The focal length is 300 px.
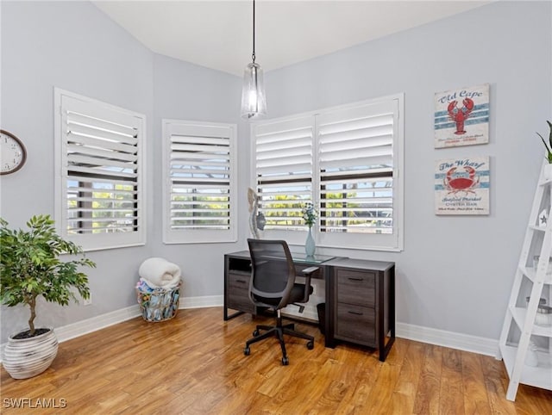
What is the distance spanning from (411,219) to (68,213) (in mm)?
3325

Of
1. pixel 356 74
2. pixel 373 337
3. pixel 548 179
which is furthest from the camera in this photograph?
pixel 356 74

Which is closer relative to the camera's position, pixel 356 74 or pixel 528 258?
pixel 528 258

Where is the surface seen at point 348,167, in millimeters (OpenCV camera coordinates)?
(795, -438, 3268)

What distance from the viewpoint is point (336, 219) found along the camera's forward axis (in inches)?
130

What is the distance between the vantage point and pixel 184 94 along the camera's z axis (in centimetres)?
378

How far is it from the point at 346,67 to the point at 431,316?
2703mm

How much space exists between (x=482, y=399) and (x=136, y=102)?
165 inches

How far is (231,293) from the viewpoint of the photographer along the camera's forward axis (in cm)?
341

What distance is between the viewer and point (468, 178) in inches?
104

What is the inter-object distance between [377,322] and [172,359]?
175cm

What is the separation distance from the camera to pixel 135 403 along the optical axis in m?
1.95

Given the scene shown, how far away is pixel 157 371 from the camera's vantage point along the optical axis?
7.67 ft

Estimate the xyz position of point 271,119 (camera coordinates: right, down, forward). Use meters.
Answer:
(-0.06, -1.12, 3.79)

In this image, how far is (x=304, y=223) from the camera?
3.46 m

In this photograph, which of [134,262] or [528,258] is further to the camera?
[134,262]

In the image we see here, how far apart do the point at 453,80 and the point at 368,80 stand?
0.79 metres

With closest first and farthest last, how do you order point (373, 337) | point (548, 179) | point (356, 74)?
point (548, 179)
point (373, 337)
point (356, 74)

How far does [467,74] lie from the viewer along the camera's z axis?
2.67 m

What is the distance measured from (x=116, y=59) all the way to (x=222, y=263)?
2647mm

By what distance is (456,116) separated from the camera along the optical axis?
269 cm

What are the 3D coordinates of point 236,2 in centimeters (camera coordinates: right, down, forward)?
(-36, -189, 276)
